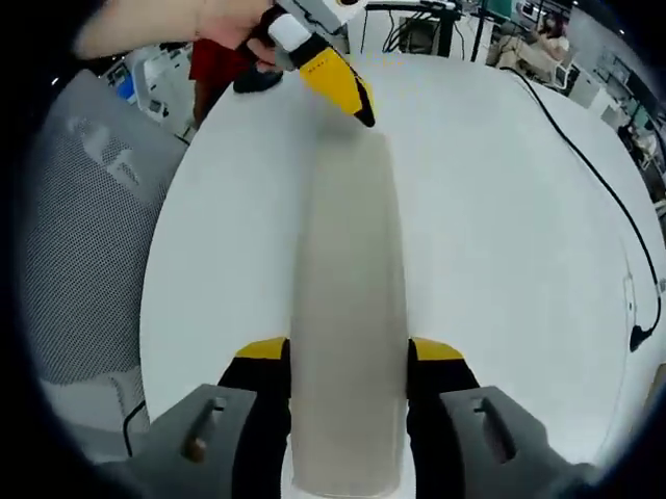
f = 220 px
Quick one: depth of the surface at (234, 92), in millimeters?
278 mm
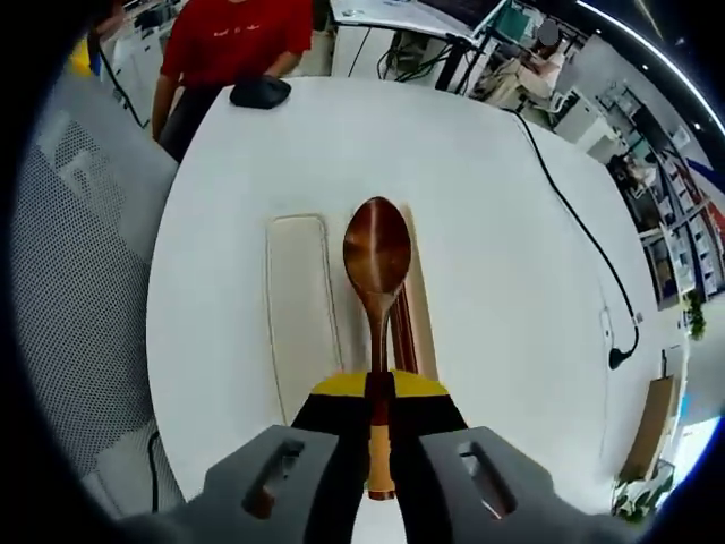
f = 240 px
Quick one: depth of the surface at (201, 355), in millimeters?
145 mm
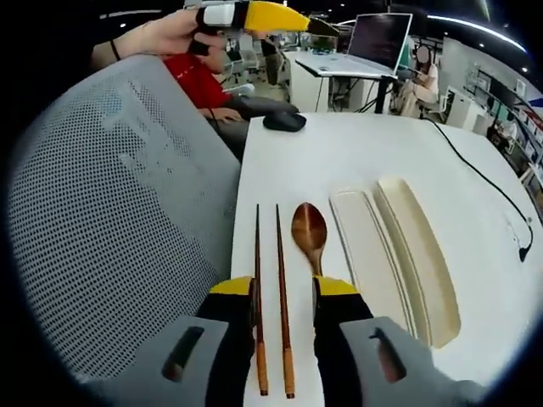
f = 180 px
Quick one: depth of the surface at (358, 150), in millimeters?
312 mm
